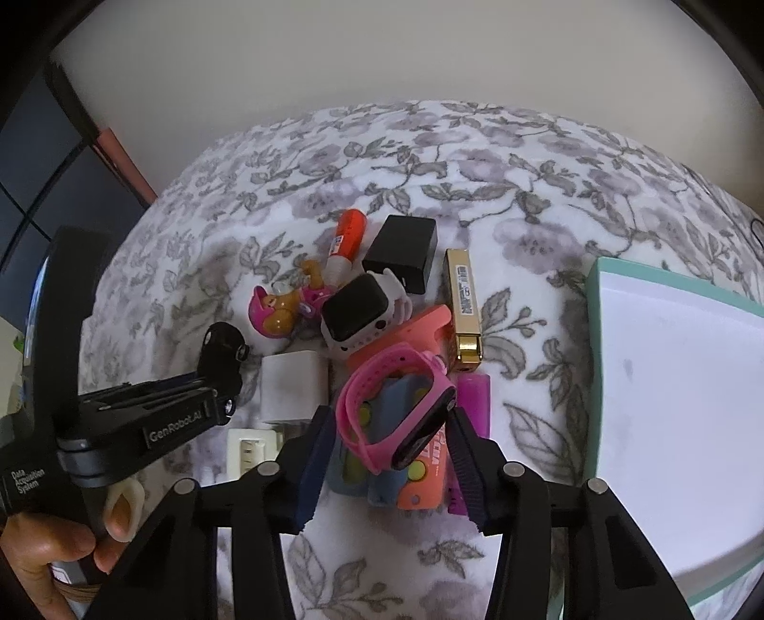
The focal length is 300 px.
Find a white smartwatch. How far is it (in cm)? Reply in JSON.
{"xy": [361, 315], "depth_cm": 15.3}
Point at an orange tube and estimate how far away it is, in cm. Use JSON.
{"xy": [346, 238], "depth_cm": 21.7}
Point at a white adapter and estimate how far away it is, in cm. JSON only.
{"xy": [294, 387], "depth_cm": 16.6}
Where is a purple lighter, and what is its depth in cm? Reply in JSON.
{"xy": [473, 401], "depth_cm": 15.6}
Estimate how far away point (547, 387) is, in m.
0.16
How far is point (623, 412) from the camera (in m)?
0.13
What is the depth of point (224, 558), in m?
0.14
